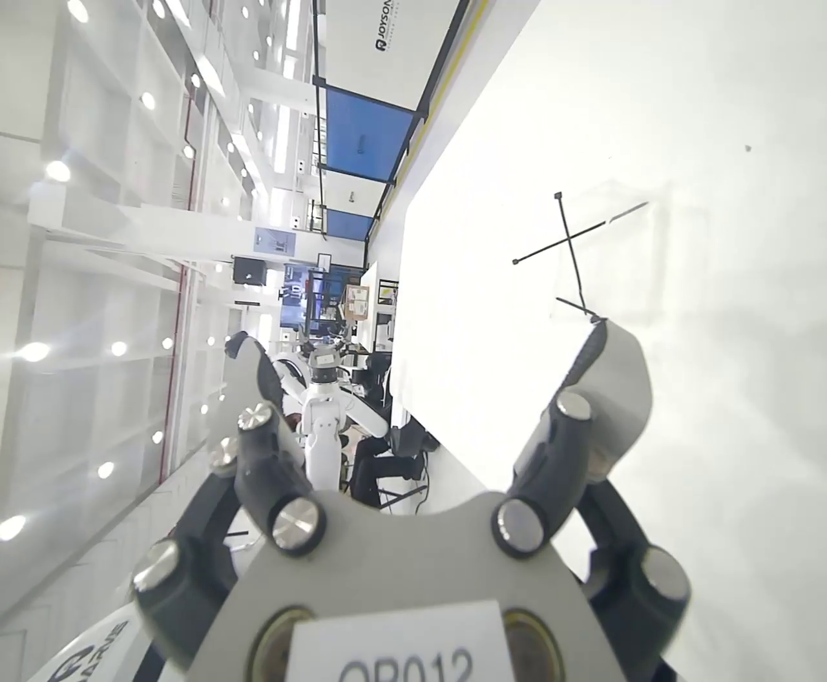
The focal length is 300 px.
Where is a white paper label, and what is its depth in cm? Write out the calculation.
Location: (455, 642)
Endpoints: (292, 641), (505, 641)
Apparent span = 505 - 292 = 213 px
Real span ~ 3.2 cm
Depth = focal length * real span / apparent span = 300 * 3.2 / 213 = 4.5 cm
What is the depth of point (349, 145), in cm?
329.5
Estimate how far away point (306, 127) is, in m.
5.151
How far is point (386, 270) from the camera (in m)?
3.869
